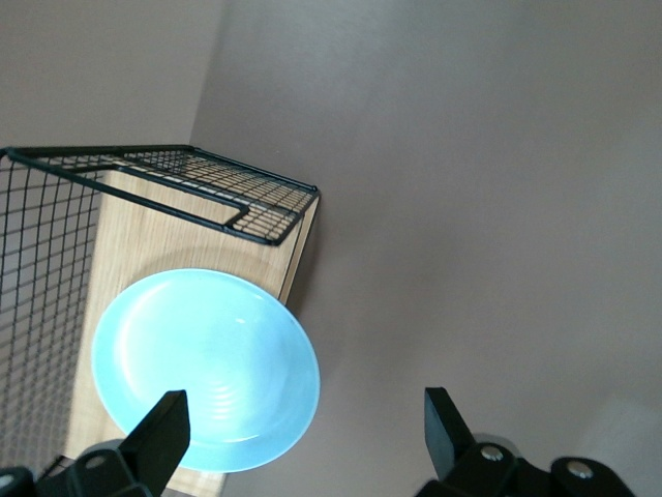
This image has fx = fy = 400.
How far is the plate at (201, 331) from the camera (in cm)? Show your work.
Actual span ≈ 18.3 cm
Edge pixels: (107, 309), (306, 427)
Apparent span = √((306 − 107)² + (427 − 309)²) = 231 px
Distance = focal length × actual span / apparent span = 400 × 18.3 / 231 = 31.7 cm
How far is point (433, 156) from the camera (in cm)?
43.6
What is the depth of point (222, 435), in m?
0.349
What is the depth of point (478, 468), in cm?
9.8
